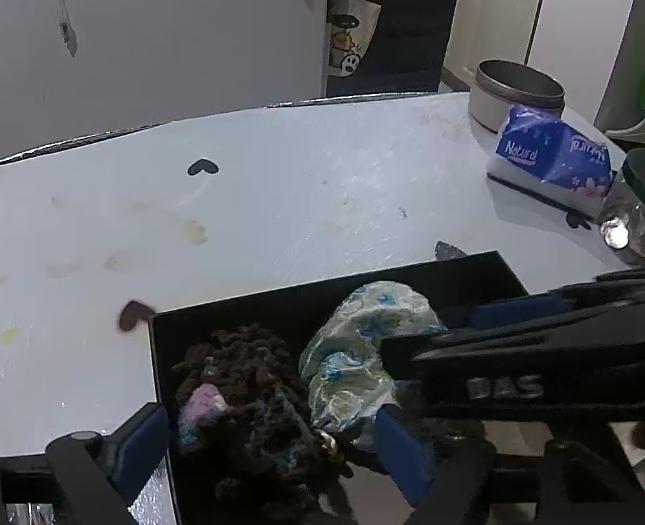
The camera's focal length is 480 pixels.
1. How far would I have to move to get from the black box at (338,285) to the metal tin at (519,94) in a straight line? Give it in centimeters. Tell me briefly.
They're about 36.1 centimeters apart.
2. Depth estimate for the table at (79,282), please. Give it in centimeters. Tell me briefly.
It's roughly 31.6 centimeters from the lens.
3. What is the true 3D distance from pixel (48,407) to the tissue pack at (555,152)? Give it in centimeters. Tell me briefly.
roughly 45.8 centimeters
